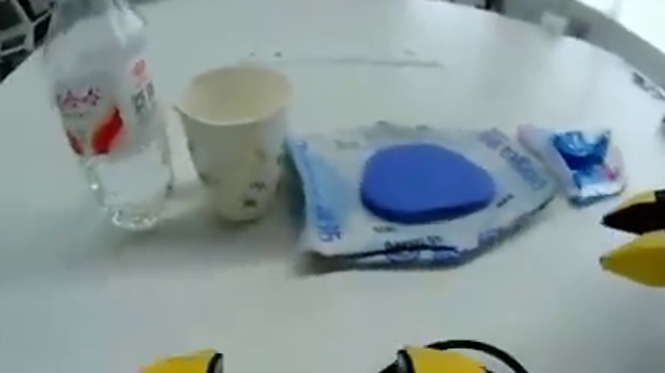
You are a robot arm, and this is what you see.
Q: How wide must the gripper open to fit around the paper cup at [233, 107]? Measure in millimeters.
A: roughly 52 mm
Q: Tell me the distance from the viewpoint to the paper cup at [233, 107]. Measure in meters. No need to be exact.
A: Approximately 0.21 m.
